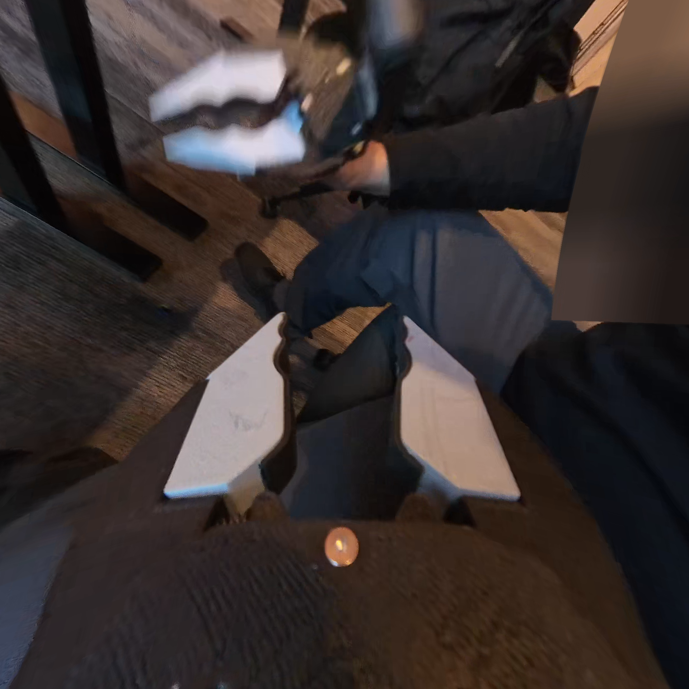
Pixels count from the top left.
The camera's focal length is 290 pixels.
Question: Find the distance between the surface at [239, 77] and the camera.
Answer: Approximately 8.3 in.

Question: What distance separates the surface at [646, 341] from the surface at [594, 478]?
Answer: Approximately 3.9 in.

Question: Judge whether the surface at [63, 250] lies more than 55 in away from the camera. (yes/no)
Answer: No.

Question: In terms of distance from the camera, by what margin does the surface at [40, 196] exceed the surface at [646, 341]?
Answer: Approximately 17.1 in.

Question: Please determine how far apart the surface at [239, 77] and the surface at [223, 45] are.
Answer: Approximately 58.6 in.

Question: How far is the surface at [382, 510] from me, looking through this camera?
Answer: Approximately 6.4 in.

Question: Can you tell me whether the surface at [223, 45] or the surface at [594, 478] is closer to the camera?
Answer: The surface at [594, 478].

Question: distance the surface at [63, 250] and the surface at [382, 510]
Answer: Approximately 35.4 in.

